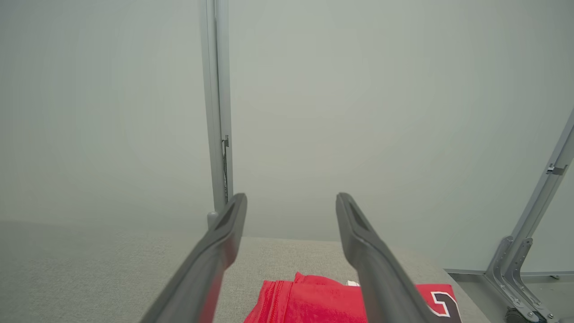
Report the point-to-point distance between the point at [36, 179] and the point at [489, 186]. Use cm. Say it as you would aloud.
one hundred forty-nine centimetres

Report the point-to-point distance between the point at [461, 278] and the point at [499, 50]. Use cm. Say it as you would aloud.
seventy-seven centimetres

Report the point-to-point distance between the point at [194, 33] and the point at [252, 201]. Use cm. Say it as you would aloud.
forty-nine centimetres

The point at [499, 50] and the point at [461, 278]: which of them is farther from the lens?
the point at [461, 278]

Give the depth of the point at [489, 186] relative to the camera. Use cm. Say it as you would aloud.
sixty-seven centimetres

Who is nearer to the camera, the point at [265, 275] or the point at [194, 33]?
the point at [265, 275]

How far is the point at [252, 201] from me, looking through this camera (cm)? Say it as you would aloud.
seventy-three centimetres

